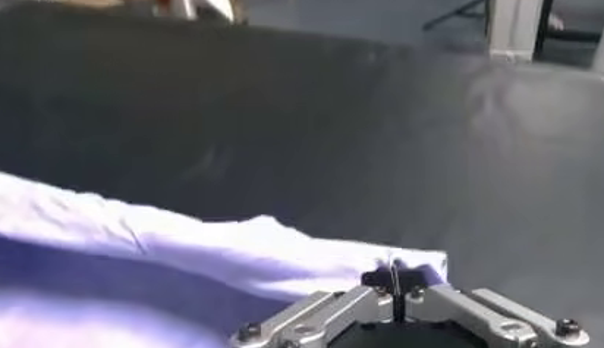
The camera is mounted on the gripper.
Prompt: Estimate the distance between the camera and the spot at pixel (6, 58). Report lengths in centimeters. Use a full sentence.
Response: The distance between the lens and the spot at pixel (6, 58) is 60.3 centimeters.

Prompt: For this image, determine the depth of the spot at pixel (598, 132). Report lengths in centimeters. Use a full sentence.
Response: The camera is separated from the spot at pixel (598, 132) by 40.3 centimeters.

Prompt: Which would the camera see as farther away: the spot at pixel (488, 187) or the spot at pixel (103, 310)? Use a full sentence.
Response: Measured from the camera, the farther of the spot at pixel (488, 187) and the spot at pixel (103, 310) is the spot at pixel (488, 187).

